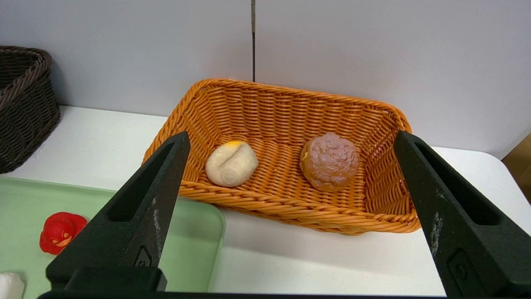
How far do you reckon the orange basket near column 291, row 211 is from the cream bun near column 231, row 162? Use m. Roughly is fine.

The distance is about 0.11m.

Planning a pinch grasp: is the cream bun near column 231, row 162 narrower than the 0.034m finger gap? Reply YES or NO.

NO

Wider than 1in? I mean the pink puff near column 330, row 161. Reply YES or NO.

YES

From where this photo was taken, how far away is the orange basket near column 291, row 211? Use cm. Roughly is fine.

Close to 26cm.

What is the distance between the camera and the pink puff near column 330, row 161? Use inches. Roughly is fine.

Looks like 13in.

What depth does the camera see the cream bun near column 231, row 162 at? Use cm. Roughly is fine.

Around 34cm.

